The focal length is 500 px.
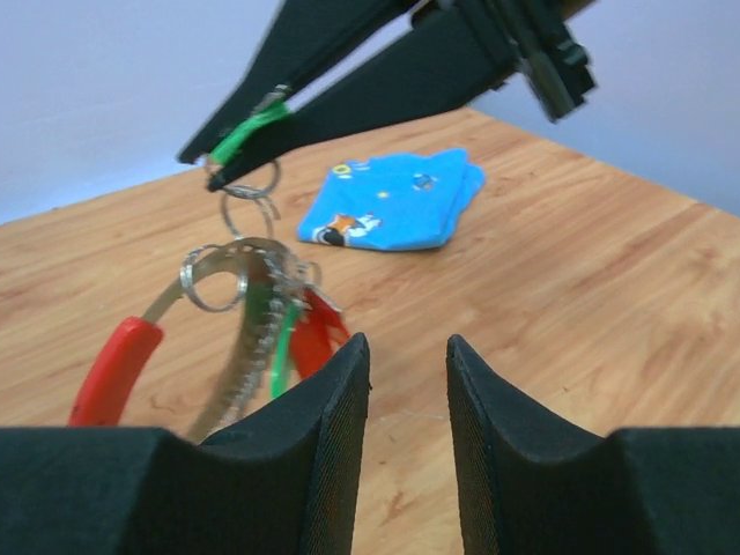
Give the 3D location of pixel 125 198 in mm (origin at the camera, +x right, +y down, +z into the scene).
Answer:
(-278, -91, 593)

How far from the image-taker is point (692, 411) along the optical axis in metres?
0.333

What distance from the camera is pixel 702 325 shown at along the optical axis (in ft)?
1.308

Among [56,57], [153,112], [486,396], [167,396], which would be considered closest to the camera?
[486,396]

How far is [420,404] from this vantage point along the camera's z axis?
0.349 m

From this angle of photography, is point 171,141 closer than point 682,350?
No

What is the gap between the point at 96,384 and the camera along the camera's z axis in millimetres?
165

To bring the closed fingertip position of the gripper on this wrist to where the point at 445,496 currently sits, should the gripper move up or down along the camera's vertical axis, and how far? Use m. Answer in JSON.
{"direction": "down", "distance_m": 0.111}

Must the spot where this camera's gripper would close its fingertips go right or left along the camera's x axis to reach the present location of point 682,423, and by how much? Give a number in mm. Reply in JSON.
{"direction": "right", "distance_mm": 204}

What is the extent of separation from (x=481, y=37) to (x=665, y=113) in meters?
0.606

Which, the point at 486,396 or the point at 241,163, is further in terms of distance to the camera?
the point at 241,163

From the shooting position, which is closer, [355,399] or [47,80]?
[355,399]

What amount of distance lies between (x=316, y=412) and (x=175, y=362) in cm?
33.3

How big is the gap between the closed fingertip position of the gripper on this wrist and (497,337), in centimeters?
26.6

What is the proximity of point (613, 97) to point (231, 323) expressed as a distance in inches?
22.08

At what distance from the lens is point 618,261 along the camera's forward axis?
1.544 feet

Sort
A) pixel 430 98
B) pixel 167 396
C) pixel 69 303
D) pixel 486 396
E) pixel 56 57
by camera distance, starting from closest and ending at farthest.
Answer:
pixel 486 396 < pixel 430 98 < pixel 167 396 < pixel 69 303 < pixel 56 57

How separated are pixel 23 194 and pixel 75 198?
0.049m

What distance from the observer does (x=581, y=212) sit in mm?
546

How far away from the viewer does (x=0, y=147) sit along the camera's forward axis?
0.546 metres

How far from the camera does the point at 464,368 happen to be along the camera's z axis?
0.371 ft

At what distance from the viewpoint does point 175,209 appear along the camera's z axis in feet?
1.867

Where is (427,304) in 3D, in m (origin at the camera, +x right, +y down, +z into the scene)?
(0.050, 0.024, 0.431)

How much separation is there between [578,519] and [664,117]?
27.25 inches

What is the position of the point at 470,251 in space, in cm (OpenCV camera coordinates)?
(10.0, -2.6, 49.2)

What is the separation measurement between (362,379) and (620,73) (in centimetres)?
66.4

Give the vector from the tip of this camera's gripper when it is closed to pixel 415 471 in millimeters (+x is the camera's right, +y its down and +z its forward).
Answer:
(17, 101, 161)
